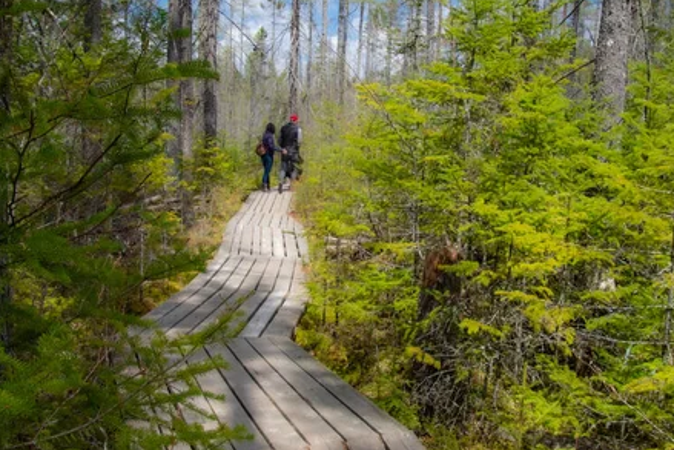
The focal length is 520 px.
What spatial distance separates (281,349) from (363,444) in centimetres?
179

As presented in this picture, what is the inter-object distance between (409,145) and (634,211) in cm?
217

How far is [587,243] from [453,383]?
4.67 ft

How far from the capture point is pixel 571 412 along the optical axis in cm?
267

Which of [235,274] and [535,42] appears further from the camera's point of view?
[235,274]

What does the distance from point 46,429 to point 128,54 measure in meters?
1.39

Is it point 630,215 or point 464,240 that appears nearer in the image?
point 630,215

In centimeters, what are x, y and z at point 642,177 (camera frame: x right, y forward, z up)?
(196, 332, 31)

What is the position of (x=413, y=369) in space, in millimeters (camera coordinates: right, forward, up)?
(639, 4311, -1199)

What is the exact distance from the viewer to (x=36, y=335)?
182cm

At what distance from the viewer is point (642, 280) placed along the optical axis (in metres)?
3.09

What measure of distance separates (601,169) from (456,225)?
167cm

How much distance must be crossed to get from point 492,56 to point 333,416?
2996 millimetres

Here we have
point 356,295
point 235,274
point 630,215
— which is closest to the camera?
point 630,215

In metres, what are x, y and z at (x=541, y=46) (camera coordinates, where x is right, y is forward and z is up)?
(1.90, 4.85, 1.65)

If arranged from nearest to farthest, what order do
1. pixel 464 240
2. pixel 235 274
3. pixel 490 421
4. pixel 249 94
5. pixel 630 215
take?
pixel 630 215, pixel 490 421, pixel 464 240, pixel 235 274, pixel 249 94

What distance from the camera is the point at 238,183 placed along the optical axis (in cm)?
1610

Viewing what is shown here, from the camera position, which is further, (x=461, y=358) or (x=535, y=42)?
(x=535, y=42)

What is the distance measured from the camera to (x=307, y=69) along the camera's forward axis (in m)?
29.2

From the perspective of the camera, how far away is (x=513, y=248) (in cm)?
388

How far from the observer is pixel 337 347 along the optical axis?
560 centimetres

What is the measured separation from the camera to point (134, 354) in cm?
185

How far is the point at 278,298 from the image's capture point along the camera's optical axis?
6.32 meters
